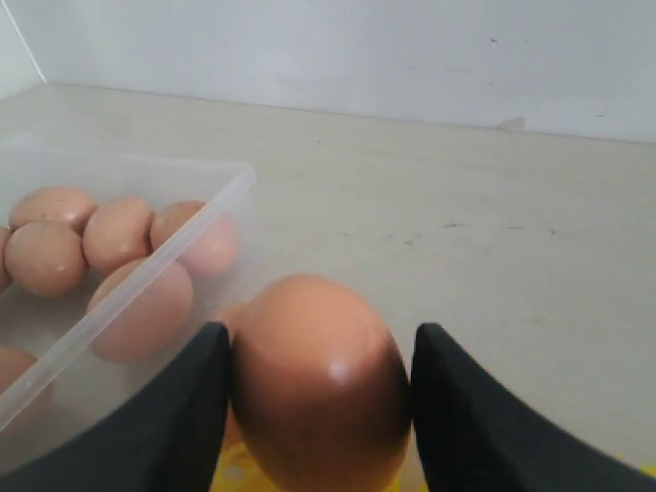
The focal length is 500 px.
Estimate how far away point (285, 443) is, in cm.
10.1
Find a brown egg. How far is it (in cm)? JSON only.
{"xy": [322, 392], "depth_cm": 10.0}
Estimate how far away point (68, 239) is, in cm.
30.0
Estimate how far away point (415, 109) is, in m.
0.418
